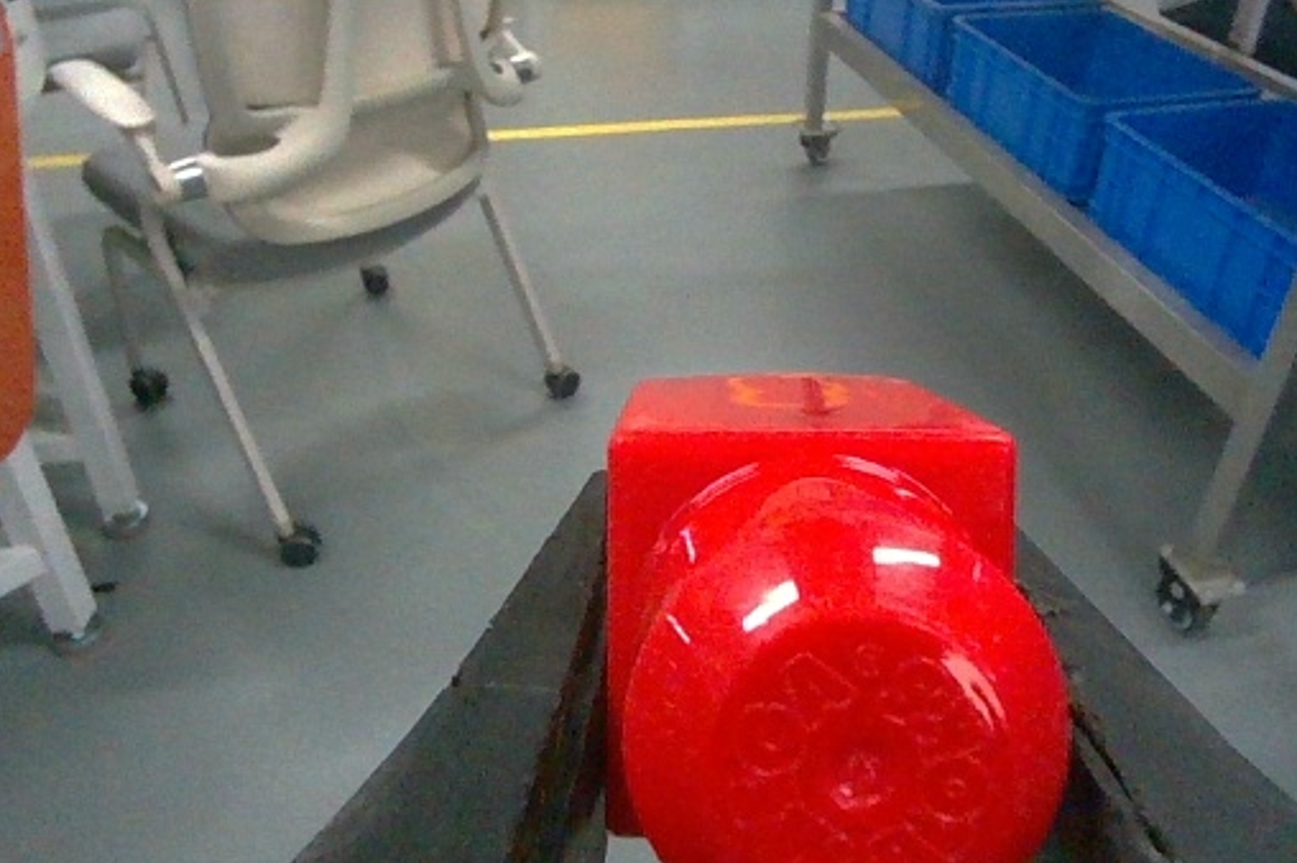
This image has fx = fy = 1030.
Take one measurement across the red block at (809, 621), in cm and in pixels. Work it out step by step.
Actual size: about 3.1 cm
Opposite edges: (606, 621), (1040, 621)
Size in pixels = 1040 - 606 = 434 px
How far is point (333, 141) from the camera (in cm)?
119.1
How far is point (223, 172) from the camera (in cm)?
116.3
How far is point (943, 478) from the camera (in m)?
0.078
